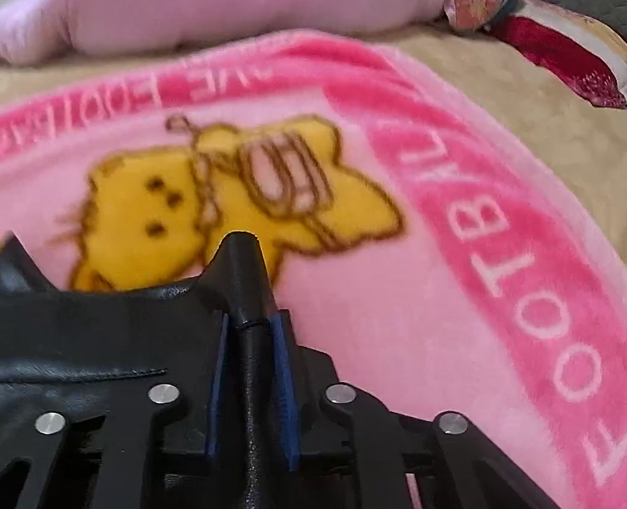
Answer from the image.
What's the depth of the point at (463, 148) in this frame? 27.2 cm.
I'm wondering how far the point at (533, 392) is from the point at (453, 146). 19.6 cm.
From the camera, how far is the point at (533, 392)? 14.6 cm.
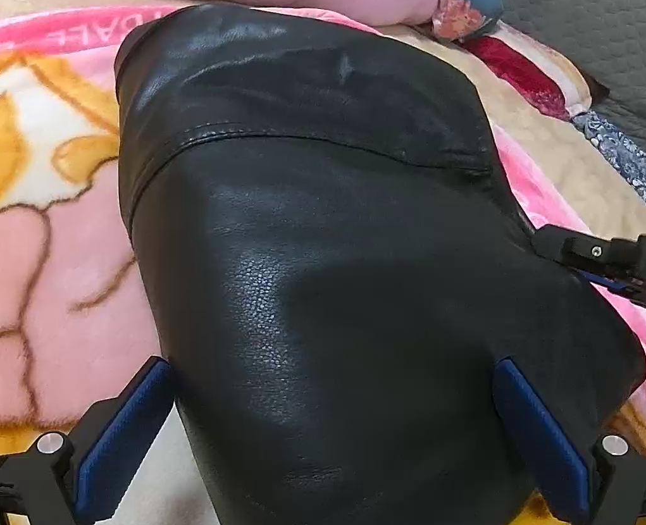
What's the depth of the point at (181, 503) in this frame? 12.4 cm.
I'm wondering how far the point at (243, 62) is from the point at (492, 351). 15.6 cm.
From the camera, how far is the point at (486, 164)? 18.2 cm.
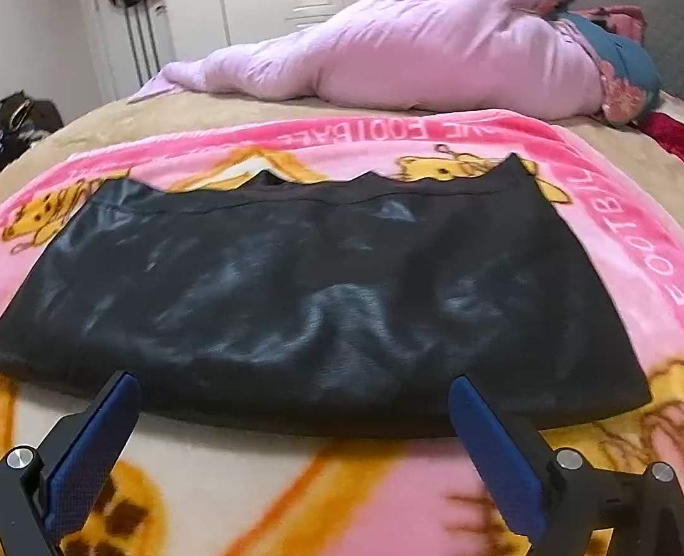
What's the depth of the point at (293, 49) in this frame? 81.6 cm.
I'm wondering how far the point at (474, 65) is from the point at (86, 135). 106.1 cm.
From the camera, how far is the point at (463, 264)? 23.6 cm.
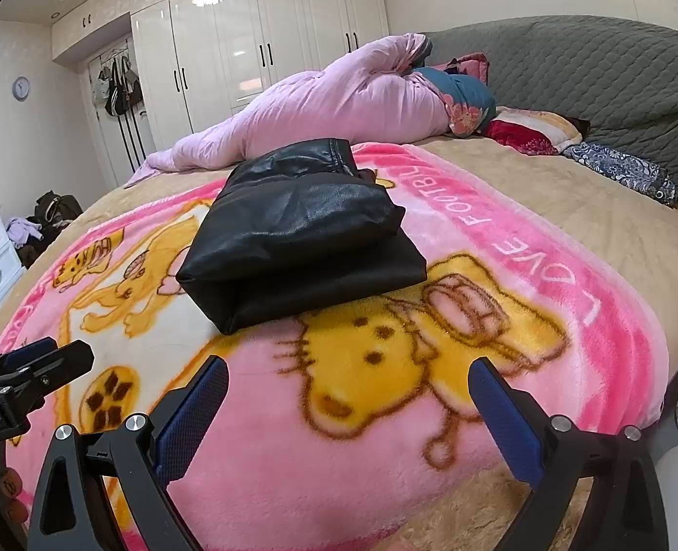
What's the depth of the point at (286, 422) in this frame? 17.5 cm.
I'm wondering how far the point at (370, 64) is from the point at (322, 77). 17.1 cm.
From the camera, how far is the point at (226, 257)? 23.4 cm.
